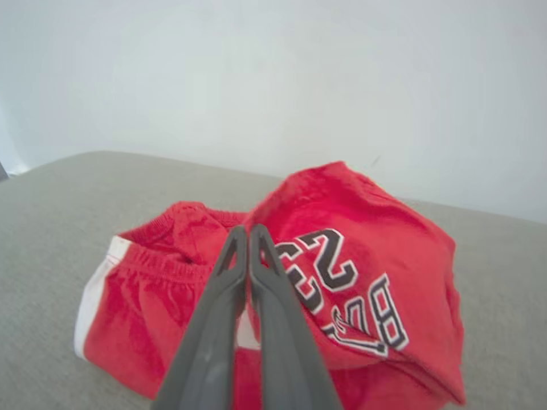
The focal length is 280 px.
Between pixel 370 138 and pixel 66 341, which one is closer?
pixel 66 341

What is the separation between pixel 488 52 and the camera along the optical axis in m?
0.363

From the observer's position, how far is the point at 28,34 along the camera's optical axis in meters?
0.650

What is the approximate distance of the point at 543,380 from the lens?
0.477 feet

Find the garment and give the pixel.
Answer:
[348,238]

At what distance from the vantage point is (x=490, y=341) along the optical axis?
169 mm

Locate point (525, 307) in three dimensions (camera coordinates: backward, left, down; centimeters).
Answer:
(-19.1, -17.6, 7.1)

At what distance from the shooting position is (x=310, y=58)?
0.446 meters

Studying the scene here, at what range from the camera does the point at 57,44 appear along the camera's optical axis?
628mm

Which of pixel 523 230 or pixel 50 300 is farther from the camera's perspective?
pixel 523 230

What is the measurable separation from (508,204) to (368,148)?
0.217 m

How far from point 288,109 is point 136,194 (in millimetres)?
283

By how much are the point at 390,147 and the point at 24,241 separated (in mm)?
511

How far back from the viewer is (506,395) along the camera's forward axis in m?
0.140

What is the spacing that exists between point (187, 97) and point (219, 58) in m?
0.103

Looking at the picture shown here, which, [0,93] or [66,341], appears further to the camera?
[0,93]

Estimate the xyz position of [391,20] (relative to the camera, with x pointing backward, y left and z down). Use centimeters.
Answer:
(-39.0, -15.7, -24.5)

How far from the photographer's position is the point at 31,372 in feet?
0.539
